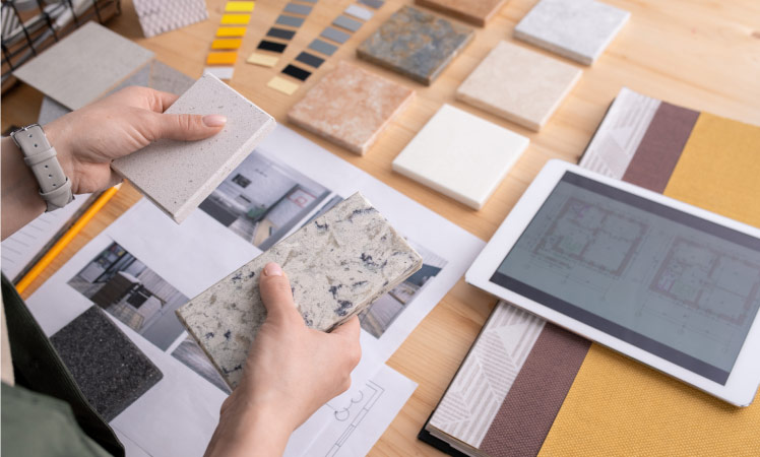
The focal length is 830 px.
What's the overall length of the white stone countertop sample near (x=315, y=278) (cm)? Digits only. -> 15.7
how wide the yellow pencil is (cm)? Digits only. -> 0.8
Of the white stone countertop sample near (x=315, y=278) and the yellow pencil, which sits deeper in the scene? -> yellow pencil
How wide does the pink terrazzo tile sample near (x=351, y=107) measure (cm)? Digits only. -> 8.6
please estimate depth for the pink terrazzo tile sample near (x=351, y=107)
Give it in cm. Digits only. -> 75.6
